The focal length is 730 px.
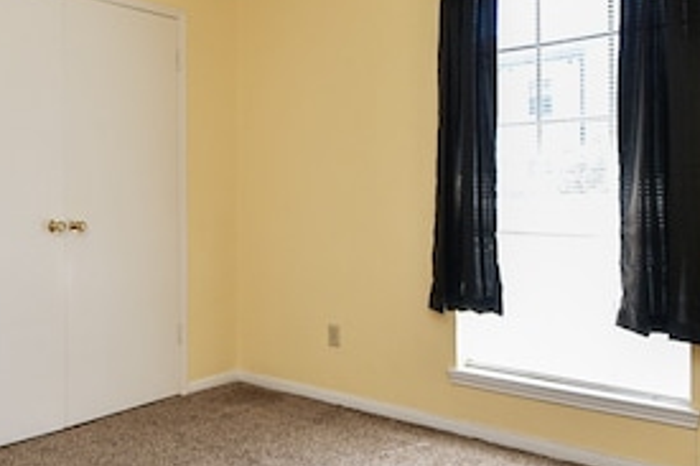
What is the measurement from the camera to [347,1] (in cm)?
388

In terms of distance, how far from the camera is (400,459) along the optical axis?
3.30 meters

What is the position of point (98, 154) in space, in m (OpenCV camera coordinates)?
(-1.27, -0.40, 3.48)

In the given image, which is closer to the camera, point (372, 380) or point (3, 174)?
point (3, 174)

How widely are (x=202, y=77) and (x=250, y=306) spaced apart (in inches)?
54.7

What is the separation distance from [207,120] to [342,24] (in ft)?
3.07

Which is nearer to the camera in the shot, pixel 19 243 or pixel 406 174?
pixel 19 243

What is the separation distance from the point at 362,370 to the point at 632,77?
6.09 feet

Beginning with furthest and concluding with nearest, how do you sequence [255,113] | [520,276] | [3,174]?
[255,113] > [520,276] > [3,174]

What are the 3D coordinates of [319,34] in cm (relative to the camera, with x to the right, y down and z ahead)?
(-19, -109, 398)

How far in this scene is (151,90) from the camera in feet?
12.4

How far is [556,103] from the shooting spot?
3.41m

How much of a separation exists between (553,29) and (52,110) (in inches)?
89.4

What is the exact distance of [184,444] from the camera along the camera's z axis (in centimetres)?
329

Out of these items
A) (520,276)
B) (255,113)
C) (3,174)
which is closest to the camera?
(3,174)

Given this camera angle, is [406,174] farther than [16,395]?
Yes

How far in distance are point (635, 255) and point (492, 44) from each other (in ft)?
3.49

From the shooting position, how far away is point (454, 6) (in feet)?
11.5

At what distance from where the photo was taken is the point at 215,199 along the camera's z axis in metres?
4.23

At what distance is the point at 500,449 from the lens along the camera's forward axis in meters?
3.53

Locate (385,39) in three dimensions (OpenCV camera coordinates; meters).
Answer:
(0.15, -0.98, 3.77)

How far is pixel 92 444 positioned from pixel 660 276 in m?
2.42

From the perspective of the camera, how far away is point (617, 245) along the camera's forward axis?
131 inches
